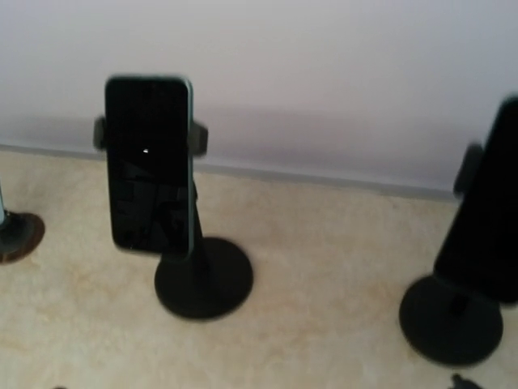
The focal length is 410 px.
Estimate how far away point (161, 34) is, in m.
0.51
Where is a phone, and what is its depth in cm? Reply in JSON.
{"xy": [148, 109], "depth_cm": 29.4}
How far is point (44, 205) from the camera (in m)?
0.58
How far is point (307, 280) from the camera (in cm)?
46.2
